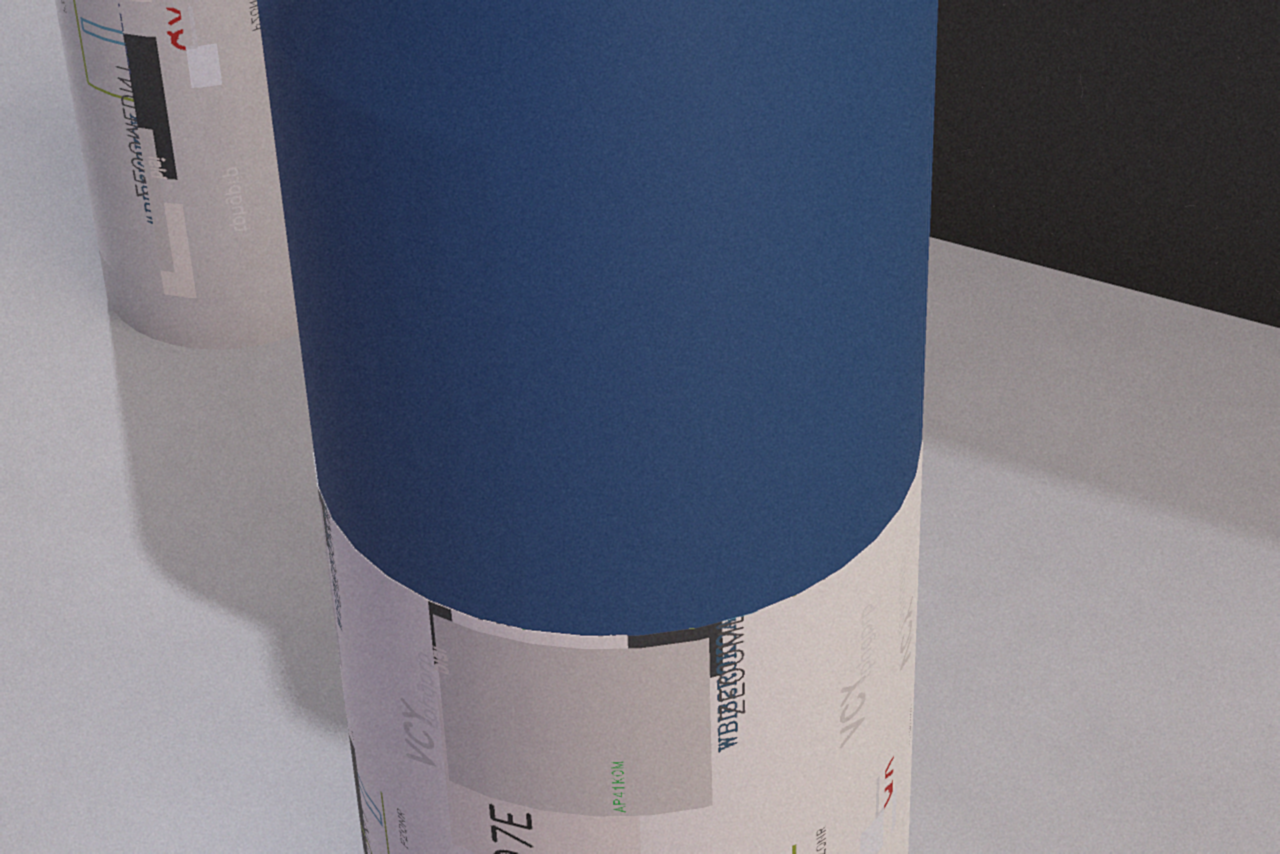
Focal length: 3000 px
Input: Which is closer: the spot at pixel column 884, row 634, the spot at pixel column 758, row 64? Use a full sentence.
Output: In the depth comparison of the spot at pixel column 884, row 634 and the spot at pixel column 758, row 64, the closer one is the spot at pixel column 758, row 64.
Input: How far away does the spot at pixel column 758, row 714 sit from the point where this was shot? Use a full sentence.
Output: From the lens, the spot at pixel column 758, row 714 is about 16.4 in away.
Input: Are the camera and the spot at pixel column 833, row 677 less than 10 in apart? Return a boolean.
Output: False
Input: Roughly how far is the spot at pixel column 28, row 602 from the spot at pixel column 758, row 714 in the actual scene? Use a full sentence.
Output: From the spot at pixel column 28, row 602 to the spot at pixel column 758, row 714 it is 10.7 in.
